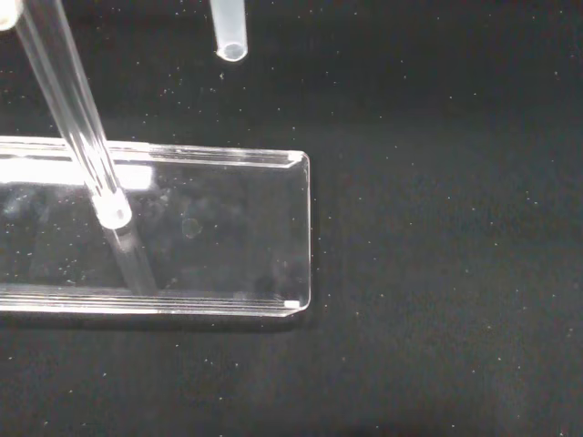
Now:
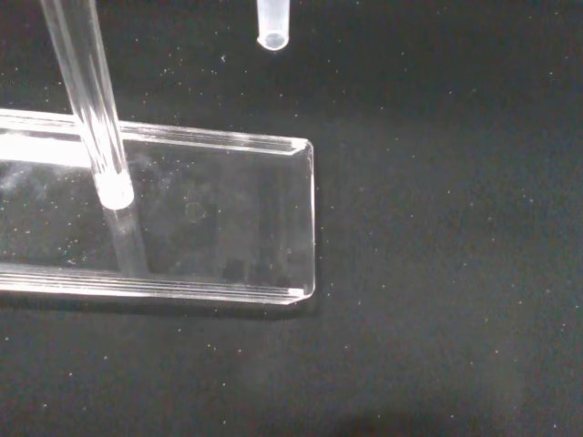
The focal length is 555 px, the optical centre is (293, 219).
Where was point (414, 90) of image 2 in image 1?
[413, 97]
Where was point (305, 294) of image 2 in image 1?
[301, 306]
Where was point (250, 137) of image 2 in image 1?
[246, 152]
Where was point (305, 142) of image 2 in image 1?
[301, 154]
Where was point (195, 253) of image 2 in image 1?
[192, 268]
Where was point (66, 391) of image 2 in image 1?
[67, 408]
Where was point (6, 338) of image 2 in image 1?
[10, 357]
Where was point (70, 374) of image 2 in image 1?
[70, 391]
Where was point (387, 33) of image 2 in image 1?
[385, 41]
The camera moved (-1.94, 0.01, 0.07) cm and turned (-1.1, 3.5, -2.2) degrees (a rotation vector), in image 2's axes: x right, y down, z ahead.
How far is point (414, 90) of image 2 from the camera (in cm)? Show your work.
Match in image 1: (413, 97)
Lens distortion: small
With the camera's turn undone = (413, 97) rotated by (1.1, -3.5, 2.2) degrees = (383, 91)
Disparity in x = 383 - 414 = -31 px
Pixels from centre = 383 - 293 = 90 px
Depth = (focal length * move right - pixels from centre * move ahead) / disparity = (555 * (-1.94) - 90 * 0.07) / (-31) = (-1076.7 - 6.3) / (-31) = -1083 / (-31) = 34.9 cm
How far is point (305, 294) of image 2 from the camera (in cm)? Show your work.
Match in image 1: (301, 306)
Lens distortion: small
With the camera's turn undone = (301, 306) rotated by (1.1, -3.5, 2.2) degrees = (264, 295)
Disparity in x = 264 - 305 = -41 px
Pixels from centre = 264 - 293 = -29 px
Depth = (focal length * move right - pixels from centre * move ahead) / disparity = (555 * (-1.94) - (-29) * 0.07) / (-41) = (-1076.7 - (-2.03)) / (-41) = -1074.67 / (-41) = 26.2 cm
